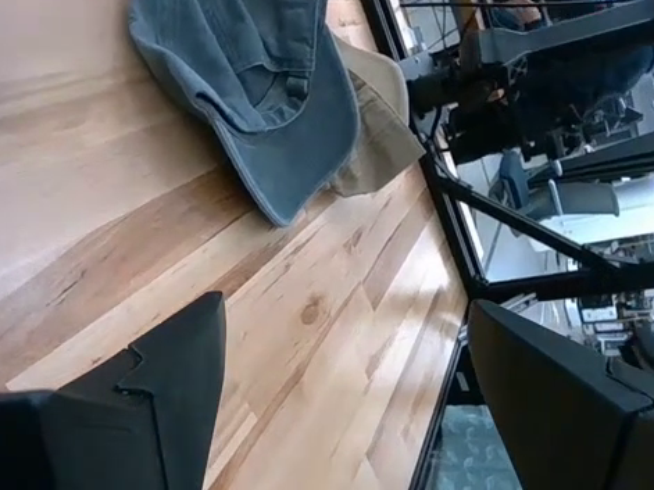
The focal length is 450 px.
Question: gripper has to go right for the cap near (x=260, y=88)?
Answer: no

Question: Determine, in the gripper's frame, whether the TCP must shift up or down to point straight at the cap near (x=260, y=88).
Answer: up

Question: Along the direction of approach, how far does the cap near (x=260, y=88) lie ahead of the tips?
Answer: 31.6 cm

